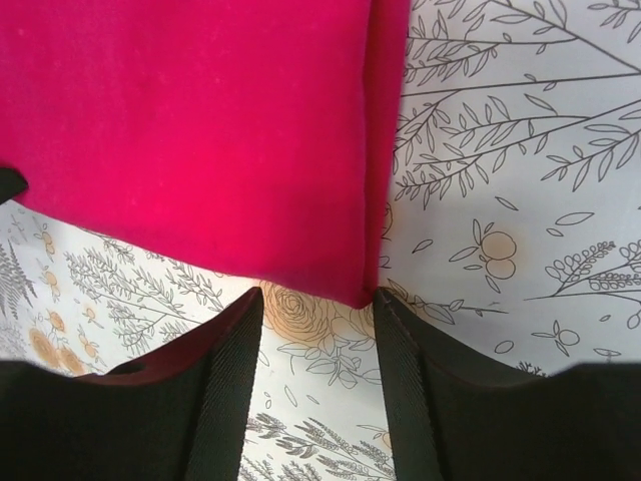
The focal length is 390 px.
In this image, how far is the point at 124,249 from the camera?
22.3 centimetres

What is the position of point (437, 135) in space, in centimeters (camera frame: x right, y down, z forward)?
(3.6, -3.3, 12.0)

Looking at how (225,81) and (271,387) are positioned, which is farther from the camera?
(271,387)

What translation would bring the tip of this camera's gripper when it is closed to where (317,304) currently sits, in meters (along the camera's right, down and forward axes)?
(0.000, 0.006, 0.020)

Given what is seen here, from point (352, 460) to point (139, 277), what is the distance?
0.15 metres

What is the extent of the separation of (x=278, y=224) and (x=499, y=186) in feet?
0.26

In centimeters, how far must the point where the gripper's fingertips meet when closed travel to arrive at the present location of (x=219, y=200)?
5.5

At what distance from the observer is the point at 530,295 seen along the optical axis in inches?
4.90

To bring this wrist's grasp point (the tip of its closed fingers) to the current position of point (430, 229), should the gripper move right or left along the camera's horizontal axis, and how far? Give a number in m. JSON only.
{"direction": "right", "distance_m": 0.038}

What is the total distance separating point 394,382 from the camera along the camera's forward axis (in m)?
0.10

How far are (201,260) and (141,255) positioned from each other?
0.06 metres

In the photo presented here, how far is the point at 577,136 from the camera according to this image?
103mm

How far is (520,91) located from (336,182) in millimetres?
60

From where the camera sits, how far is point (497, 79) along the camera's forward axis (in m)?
0.11

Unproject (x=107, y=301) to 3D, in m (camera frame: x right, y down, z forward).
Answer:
(-0.139, 0.037, 0.255)

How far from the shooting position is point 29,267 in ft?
0.96

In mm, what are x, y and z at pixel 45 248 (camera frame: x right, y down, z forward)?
(-191, 2, 269)

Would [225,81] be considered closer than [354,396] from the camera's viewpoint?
Yes

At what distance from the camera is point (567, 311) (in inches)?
4.76

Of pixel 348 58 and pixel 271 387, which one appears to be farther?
pixel 271 387

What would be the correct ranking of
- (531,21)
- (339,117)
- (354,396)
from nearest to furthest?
(531,21), (339,117), (354,396)

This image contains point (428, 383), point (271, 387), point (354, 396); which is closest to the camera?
point (428, 383)

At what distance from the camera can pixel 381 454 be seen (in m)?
0.18

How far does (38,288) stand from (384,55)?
1.021 feet

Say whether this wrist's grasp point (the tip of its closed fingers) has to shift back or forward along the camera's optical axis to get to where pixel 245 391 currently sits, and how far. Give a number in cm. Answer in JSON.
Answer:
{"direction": "back", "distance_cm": 3.4}

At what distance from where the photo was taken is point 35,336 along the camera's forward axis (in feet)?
1.11

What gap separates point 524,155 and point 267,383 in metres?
0.16
